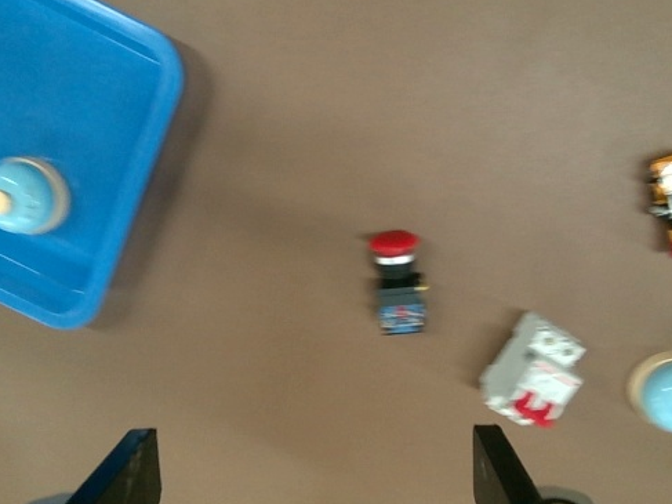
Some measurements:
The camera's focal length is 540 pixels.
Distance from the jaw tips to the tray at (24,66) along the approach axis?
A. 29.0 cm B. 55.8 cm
A
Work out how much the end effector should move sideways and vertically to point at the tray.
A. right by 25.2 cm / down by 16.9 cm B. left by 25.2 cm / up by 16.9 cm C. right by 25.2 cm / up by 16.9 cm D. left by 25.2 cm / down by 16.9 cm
B
